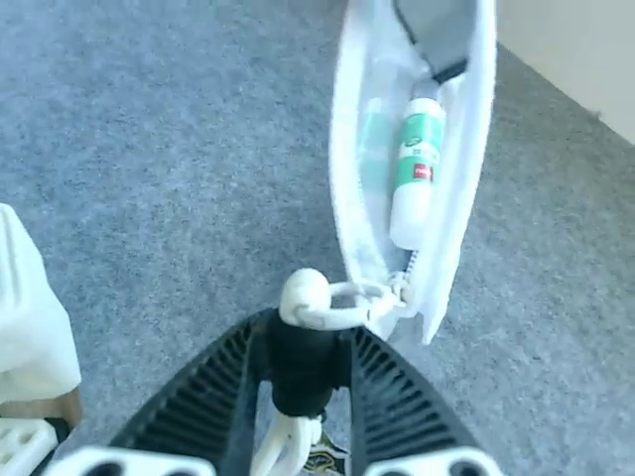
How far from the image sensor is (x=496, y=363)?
0.900ft

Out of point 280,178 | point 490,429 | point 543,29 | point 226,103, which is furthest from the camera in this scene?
point 543,29

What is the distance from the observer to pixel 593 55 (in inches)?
17.94

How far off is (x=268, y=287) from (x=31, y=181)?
0.171 metres

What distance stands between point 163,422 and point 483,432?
0.212m

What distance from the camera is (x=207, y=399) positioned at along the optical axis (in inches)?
3.60

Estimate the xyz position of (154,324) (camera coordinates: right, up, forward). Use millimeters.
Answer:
(-97, -48, 249)

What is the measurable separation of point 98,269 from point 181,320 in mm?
60

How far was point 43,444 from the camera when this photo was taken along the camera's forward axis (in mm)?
187

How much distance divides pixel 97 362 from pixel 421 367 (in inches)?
6.95

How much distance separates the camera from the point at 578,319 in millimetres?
308

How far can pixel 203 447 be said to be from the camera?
8.1 cm

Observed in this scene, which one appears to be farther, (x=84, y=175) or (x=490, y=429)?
(x=84, y=175)

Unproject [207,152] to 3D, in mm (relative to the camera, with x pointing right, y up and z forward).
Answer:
(-92, 65, 338)

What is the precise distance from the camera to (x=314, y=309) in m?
0.114

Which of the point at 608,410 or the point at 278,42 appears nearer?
the point at 608,410

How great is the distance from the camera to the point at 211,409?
89mm
